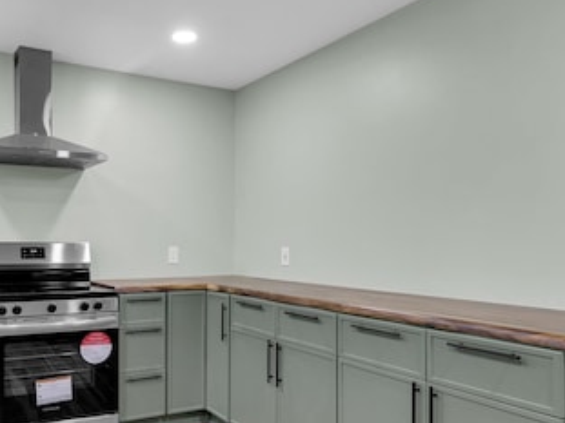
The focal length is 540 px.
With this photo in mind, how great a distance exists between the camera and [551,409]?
1.77 metres

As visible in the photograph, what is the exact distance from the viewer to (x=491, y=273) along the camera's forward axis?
2.66 metres

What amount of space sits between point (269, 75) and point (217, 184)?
903 millimetres

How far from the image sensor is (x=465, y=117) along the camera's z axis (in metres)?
2.82

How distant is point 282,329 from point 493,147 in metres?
1.30

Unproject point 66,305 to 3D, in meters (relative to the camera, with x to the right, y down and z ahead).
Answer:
(-1.21, 0.53, 2.83)

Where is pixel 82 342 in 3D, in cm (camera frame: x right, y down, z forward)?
(-114, 75, 288)

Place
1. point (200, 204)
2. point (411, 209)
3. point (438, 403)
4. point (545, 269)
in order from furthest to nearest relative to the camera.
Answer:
1. point (200, 204)
2. point (411, 209)
3. point (545, 269)
4. point (438, 403)

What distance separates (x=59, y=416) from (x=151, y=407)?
0.60 meters

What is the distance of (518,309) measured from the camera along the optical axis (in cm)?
242

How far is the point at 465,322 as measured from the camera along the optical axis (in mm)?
1989

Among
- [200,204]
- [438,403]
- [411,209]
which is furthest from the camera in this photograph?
[200,204]

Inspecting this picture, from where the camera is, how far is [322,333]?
8.44 ft

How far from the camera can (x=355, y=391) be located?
7.86 ft

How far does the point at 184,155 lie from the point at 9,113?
132cm

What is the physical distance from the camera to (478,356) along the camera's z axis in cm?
196

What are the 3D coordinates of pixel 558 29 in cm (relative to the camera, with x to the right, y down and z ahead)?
(108, -72, 251)

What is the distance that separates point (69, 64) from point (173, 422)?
8.26 feet

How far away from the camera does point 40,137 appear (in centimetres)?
317

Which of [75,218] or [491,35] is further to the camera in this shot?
[75,218]

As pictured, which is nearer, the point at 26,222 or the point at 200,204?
the point at 26,222

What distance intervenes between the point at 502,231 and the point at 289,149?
163 centimetres

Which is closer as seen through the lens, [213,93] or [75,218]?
[75,218]
